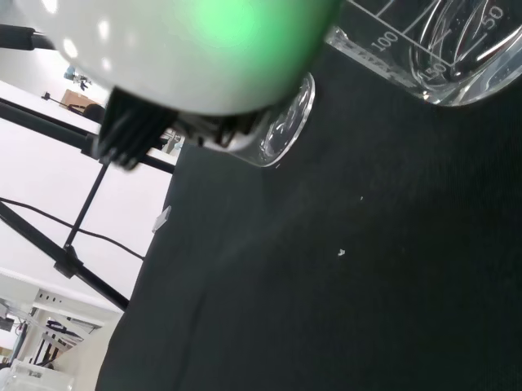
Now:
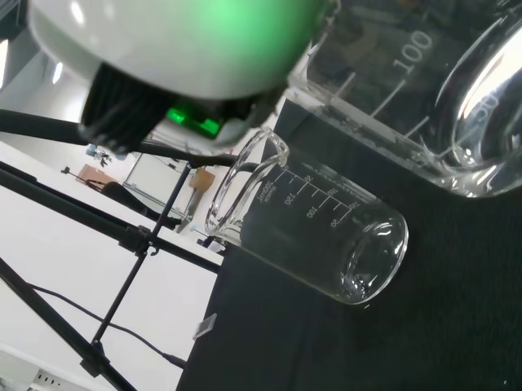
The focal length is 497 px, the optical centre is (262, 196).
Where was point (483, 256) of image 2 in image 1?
[365, 95]
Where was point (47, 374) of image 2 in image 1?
[48, 293]
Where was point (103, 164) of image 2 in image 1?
[84, 88]
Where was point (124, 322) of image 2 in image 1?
[115, 240]
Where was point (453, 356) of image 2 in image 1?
[331, 189]
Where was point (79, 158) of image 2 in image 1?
[59, 83]
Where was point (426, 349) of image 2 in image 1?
[314, 189]
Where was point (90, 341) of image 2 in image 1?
[61, 246]
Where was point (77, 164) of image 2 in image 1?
[58, 90]
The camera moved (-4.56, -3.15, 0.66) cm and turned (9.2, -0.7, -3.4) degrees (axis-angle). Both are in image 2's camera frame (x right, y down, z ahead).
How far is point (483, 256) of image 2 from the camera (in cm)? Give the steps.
Match in image 1: (365, 95)
Lens distortion: small
Without the rotation = (365, 95) rotated by (-9.2, 0.7, 3.4) degrees = (373, 182)
Parallax in x = 373 - 483 = -110 px
Pixels from centre = 373 - 262 = 111 px
Depth = (focal length · move right - pixels from centre · move ahead) / parallax = (497 · (-4.56) - 111 · 0.66) / (-110) = (-2266.32 - 73.26) / (-110) = -2339.58 / (-110) = 21.3 cm
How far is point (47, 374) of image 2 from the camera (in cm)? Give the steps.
Match in image 1: (48, 293)
Lens distortion: small
Without the rotation = (48, 293) rotated by (-9.2, 0.7, 3.4) degrees = (38, 365)
Parallax in x = 38 - 47 = -9 px, too small to triangulate
Depth ≈ 207.4 cm
